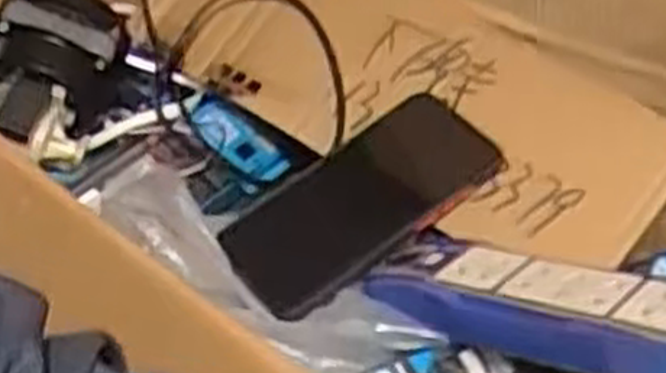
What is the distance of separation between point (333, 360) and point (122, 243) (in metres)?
0.12

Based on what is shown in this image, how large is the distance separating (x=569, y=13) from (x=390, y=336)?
0.21 m

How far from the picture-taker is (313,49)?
0.73 m

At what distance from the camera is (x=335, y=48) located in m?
0.73

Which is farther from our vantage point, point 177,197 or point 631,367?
point 177,197

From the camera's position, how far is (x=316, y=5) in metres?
0.75

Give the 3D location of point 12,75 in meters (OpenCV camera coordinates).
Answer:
(-0.194, -0.067, 0.719)

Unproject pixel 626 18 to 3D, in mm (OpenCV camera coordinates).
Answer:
(162, -93, 633)

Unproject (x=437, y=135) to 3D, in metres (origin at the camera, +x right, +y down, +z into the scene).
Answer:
(0.063, -0.031, 0.689)

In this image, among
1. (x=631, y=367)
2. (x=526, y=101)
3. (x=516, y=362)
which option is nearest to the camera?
(x=631, y=367)

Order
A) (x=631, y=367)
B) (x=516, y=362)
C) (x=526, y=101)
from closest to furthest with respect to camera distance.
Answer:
(x=631, y=367) → (x=516, y=362) → (x=526, y=101)

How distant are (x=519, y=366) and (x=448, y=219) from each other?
11.4 centimetres

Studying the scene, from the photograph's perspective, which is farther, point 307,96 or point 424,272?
point 307,96

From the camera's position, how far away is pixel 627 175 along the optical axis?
66.9 centimetres

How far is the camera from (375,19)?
73.7 cm

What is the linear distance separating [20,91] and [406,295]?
279 mm

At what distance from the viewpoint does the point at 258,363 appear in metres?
0.55

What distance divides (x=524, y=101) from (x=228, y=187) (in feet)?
0.65

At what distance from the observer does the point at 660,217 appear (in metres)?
0.68

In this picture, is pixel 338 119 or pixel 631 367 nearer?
pixel 631 367

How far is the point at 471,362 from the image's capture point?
0.61 metres

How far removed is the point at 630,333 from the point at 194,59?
0.37 m

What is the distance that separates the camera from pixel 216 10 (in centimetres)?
79.1
